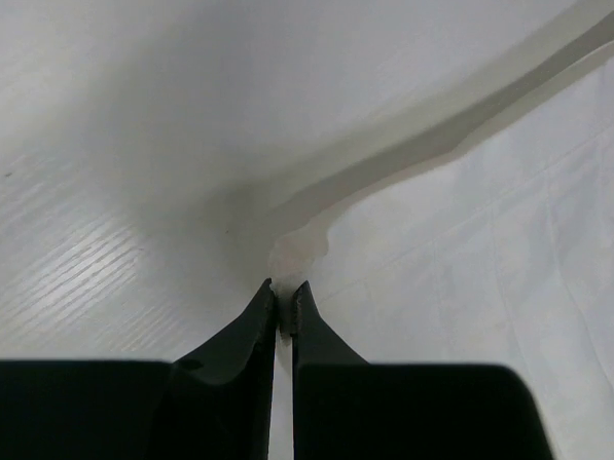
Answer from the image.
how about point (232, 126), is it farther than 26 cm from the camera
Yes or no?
No
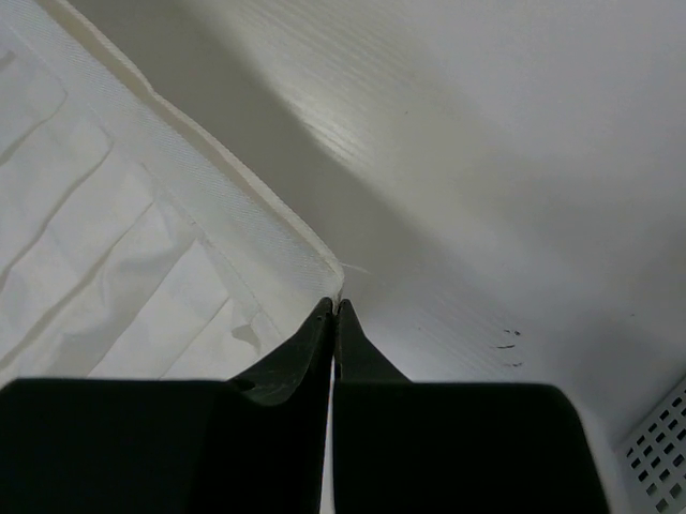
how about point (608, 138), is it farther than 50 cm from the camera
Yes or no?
No
